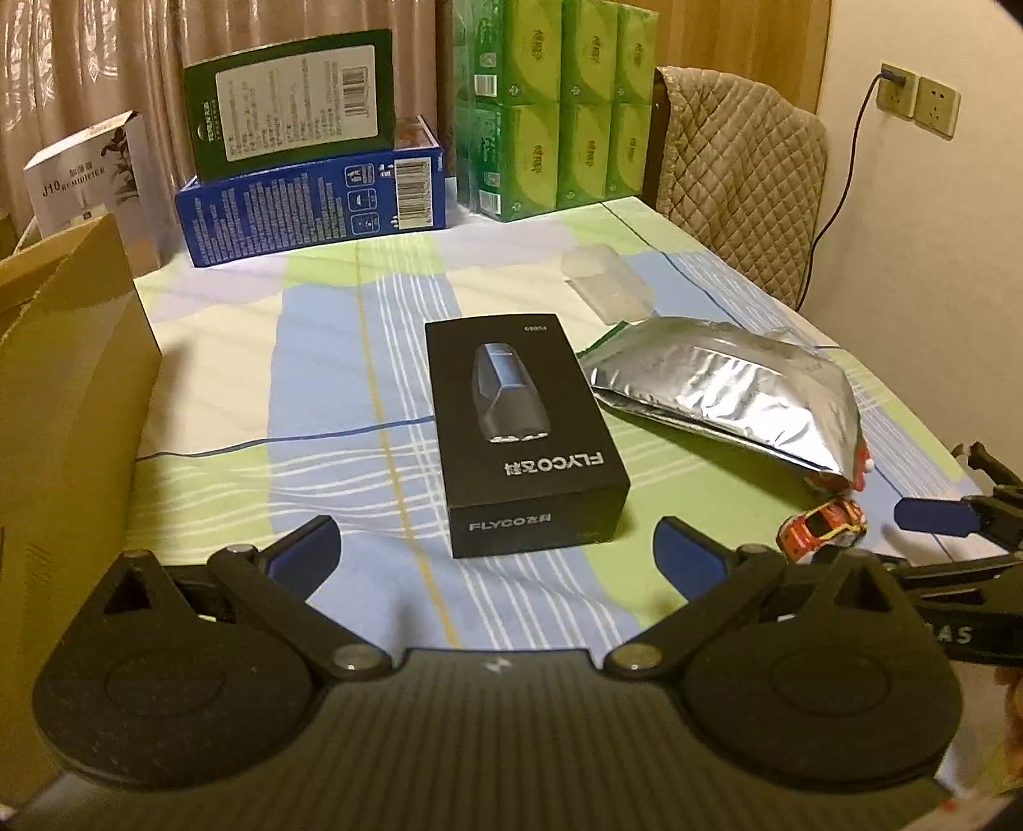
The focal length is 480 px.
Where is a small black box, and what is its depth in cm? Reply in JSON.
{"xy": [531, 463], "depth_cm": 20.1}
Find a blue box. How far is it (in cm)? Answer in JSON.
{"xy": [382, 192], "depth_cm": 42.9}
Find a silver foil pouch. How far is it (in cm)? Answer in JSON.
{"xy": [726, 382], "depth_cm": 24.3}
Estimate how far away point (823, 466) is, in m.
0.198
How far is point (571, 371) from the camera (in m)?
0.244
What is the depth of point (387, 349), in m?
0.322
